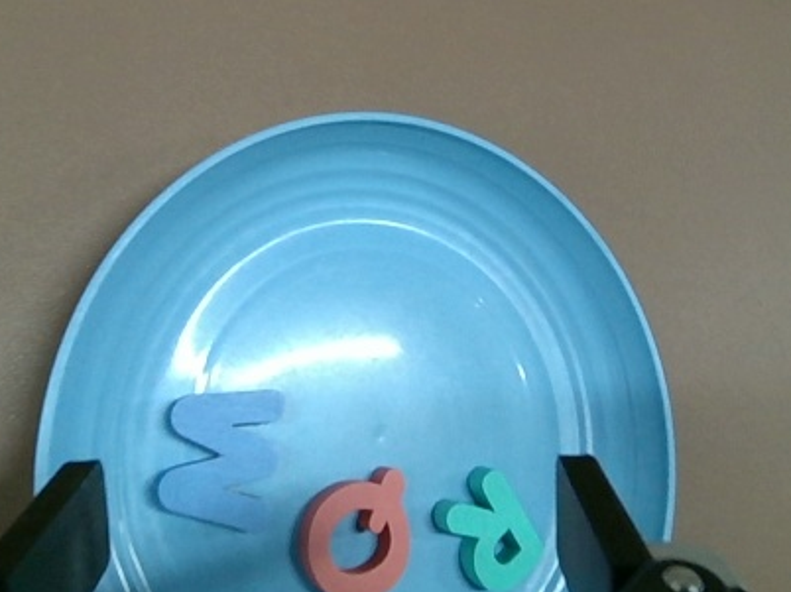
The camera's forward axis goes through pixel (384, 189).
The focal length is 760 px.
I need the 3D location of the blue letter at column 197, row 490 in the camera's coordinate frame (x right, y down, z forward). What is it in mm? (-51, 82, 206)
